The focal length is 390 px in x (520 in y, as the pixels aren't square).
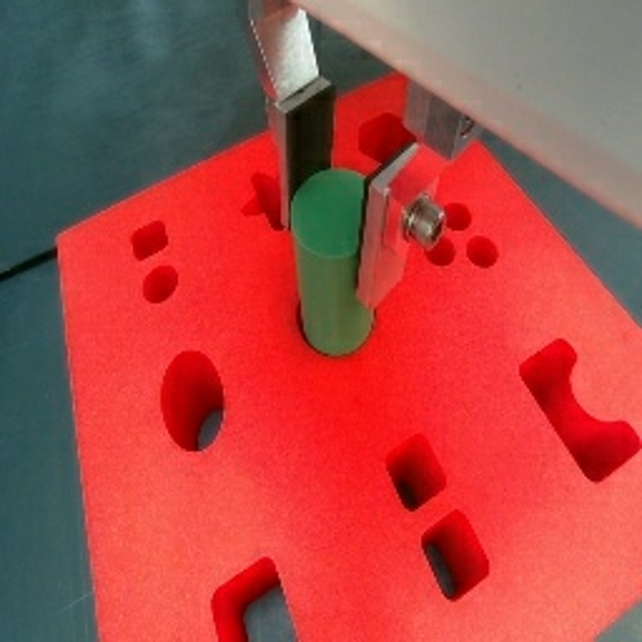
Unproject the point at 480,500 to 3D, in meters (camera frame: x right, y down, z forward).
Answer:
(0.061, 0.048, 0.143)

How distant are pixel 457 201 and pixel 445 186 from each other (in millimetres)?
10

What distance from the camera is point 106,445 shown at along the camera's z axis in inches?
6.47

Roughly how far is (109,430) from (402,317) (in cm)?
13.3

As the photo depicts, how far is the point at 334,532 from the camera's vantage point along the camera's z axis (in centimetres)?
14.3

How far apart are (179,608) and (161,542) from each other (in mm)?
19

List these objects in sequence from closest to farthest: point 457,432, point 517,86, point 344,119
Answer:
point 517,86
point 457,432
point 344,119

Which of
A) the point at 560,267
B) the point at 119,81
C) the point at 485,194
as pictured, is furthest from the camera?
the point at 119,81

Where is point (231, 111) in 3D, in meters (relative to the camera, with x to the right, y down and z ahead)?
(-0.059, -0.115, 0.283)

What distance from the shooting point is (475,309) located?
0.175 m

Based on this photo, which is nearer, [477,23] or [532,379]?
[477,23]

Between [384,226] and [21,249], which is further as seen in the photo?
[21,249]

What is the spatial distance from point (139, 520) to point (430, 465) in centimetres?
11.4

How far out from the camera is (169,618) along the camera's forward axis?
136 millimetres

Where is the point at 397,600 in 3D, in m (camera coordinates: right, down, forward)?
(0.029, 0.070, 0.132)

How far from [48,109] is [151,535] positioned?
228 millimetres

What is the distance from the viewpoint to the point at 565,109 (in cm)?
6.3

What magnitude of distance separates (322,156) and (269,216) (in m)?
0.092

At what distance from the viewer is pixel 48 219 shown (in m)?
0.267

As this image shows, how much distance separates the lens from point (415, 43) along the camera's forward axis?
76 mm

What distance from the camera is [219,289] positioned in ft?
0.627

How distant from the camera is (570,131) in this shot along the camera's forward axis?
6.3 cm
